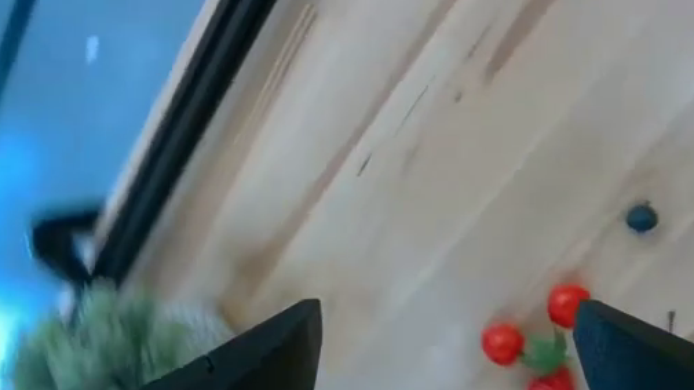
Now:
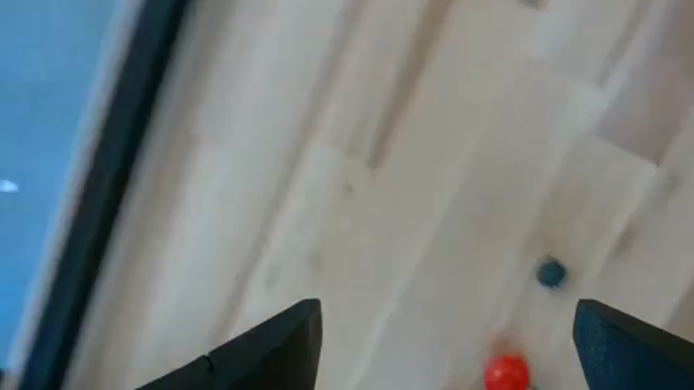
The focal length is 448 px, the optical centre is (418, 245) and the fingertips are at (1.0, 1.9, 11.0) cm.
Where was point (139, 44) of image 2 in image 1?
out of view
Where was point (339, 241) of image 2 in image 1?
[437, 145]
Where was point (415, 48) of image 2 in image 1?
out of view
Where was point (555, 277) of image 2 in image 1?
[643, 222]
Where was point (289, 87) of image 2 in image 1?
out of view
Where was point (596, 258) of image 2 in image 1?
out of view
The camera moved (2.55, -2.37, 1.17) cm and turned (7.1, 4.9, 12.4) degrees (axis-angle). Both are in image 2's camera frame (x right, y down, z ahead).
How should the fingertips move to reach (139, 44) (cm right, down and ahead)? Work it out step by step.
Match in image 1: out of view, so can't triangulate
Depth: about 25.9 cm
Right of the camera: about -16.3 cm
Down from the camera: about -11.8 cm
Offset = (right, down, depth) - fingertips = (-16.3, -11.8, 25.9) - (1.0, 1.9, 11.0) = (-17.3, -13.7, 14.9) cm
Would the fingertips close on that exact spot? no
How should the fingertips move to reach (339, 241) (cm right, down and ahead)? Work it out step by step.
Match in image 1: (437, 145)
Lens distortion: small
Without the rotation = (437, 145) rotated by (-7.1, -4.9, -12.4) degrees = (383, 204)
Disparity in x = 383 - 339 = 44 px
Pixels from centre = 383 - 418 = -35 px
Depth = (focal length * move right - pixels from centre * move ahead) / disparity = (448 * 2.55 - (-35) * 1.17) / 44 = (1142.4 - (-40.95)) / 44 = 1183.35 / 44 = 26.9 cm
Right of the camera = (x - centre x) * depth / focal length = (339 - 418) * 26.9 / 448 = -4.7 cm
Down from the camera = (y - centre y) * depth / focal length = (241 - 245) * 26.9 / 448 = -0.2 cm
Offset = (right, down, depth) - fingertips = (-4.7, -0.2, 26.9) - (1.0, 1.9, 11.0) = (-5.7, -2.1, 15.9) cm
Would the fingertips close on that exact spot? no
